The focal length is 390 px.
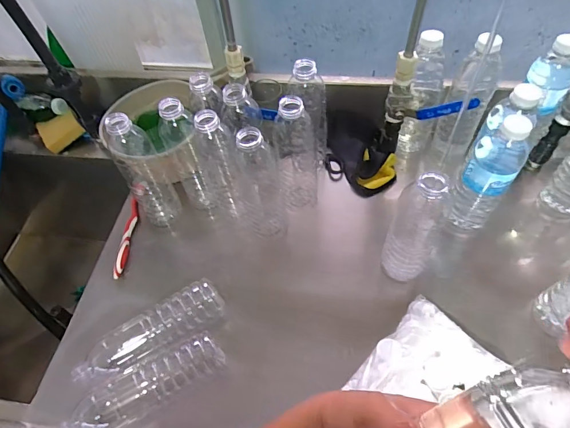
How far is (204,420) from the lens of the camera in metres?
0.519

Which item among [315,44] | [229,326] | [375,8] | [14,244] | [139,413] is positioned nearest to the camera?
[139,413]

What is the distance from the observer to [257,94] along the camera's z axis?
2.263 feet

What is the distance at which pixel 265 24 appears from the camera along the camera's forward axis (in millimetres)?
714

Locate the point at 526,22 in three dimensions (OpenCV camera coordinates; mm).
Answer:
(395, -315, 632)

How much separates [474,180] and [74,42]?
2.478 ft

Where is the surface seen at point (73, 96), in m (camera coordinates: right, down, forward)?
(-0.386, -0.213, 0.703)

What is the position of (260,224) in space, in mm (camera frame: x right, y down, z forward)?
(-40, 17, 627)

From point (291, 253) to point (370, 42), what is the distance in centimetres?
40.5

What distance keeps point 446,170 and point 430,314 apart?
1.004ft

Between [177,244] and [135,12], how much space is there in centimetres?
46.4

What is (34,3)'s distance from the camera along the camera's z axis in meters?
0.672

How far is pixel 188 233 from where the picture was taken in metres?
0.673

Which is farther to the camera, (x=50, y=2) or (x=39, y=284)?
(x=39, y=284)

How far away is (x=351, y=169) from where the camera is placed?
2.215 feet

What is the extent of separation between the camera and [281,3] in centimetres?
67.8

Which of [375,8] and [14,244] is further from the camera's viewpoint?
[14,244]

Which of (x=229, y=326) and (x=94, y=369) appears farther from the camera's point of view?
(x=229, y=326)

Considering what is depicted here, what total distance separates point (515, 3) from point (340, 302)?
556 millimetres

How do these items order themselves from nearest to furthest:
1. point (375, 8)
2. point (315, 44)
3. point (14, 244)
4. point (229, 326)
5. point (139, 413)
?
point (139, 413) → point (229, 326) → point (375, 8) → point (315, 44) → point (14, 244)

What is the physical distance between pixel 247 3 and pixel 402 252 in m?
0.519

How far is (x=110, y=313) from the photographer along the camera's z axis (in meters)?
0.590

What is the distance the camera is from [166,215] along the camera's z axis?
65.3 centimetres
